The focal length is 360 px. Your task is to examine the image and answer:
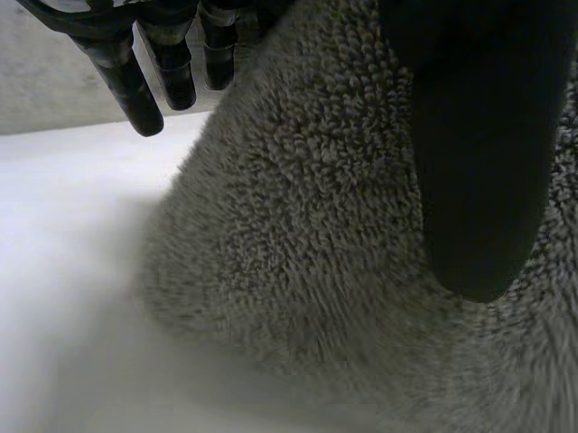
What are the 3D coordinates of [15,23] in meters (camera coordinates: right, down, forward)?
(-0.391, -0.279, 0.503)

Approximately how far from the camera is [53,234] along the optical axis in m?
0.305

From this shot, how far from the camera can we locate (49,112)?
22.25 inches

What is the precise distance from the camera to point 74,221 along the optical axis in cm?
32.3

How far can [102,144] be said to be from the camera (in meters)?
0.516

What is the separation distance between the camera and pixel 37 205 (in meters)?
0.339

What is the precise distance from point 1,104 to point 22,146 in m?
0.086

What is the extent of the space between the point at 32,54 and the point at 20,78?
0.132ft

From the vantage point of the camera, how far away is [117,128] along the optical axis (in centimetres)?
60.4

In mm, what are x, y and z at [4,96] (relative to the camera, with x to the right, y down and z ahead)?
(-419, -182, 517)

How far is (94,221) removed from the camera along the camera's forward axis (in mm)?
327

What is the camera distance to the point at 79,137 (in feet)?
1.795

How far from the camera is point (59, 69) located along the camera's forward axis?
557 millimetres

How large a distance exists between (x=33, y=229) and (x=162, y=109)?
0.453 metres

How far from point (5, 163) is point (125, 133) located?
179mm

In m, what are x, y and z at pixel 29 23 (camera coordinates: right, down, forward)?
(-0.380, -0.287, 0.513)

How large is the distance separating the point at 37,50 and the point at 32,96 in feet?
0.228
